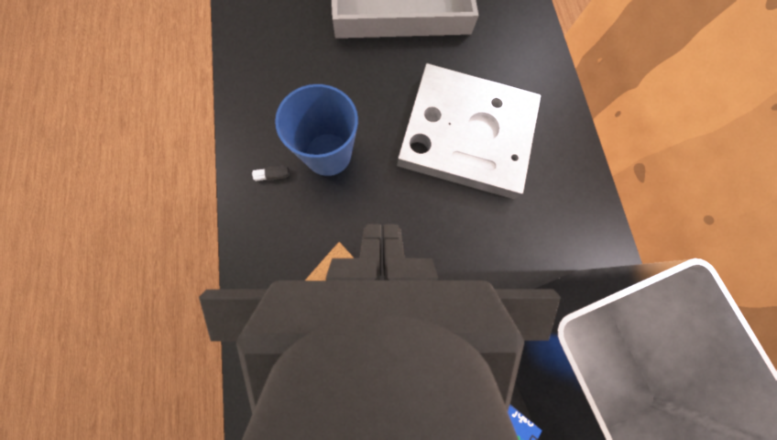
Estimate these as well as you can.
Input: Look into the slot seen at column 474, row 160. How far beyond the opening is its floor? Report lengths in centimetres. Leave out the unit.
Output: 0.4
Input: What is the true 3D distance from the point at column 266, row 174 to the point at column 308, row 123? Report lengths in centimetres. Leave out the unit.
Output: 8.5
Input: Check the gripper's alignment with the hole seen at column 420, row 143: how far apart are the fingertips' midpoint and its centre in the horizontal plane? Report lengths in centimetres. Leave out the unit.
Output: 16.9
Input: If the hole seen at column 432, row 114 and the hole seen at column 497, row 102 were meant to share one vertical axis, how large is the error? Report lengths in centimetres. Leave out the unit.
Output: 9.3
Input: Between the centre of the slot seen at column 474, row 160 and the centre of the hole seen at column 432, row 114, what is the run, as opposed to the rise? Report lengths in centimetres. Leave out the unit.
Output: 8.4
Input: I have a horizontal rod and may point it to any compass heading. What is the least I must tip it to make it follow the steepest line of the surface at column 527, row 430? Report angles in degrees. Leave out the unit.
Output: 0
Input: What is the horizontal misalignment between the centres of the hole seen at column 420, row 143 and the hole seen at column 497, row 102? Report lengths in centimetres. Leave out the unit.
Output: 12.6
